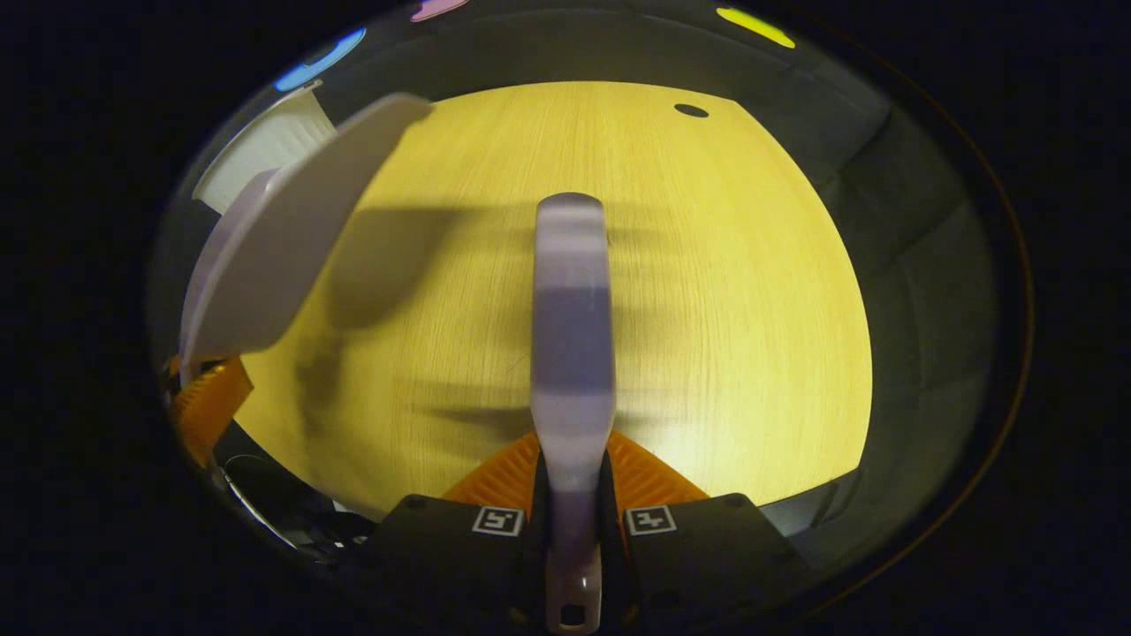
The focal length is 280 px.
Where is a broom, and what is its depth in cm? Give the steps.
Pixel: (573, 336)
Edges: (532, 414), (612, 414)
Size in pixels = 612 - 532 = 80 px
True size ~ 3.1 cm
Depth = focal length * true size / size in pixels = 280 * 3.1 / 80 = 10.8 cm
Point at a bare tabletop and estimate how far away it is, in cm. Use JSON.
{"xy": [751, 309], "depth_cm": 17.8}
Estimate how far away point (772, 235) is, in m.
0.194
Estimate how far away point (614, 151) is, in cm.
22.5
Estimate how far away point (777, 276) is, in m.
0.184
